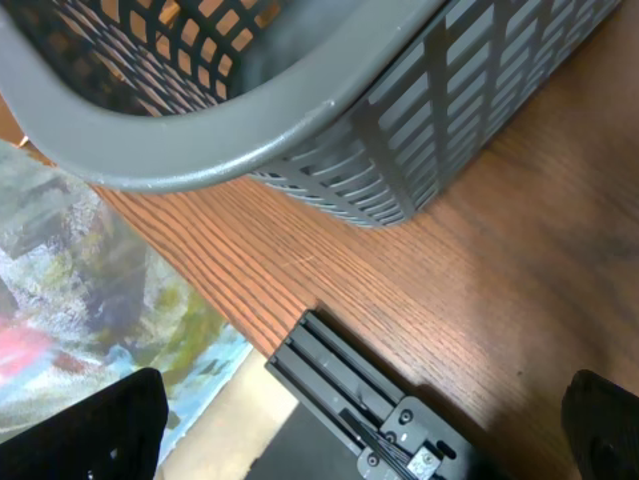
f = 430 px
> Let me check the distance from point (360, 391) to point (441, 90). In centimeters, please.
24 cm
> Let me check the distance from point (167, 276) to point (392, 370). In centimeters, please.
24 cm
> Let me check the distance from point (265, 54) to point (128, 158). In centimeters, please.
34 cm
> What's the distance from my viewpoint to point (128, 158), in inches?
5 in
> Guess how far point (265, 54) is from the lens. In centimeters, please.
43 cm
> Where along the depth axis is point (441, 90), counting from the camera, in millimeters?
172 mm
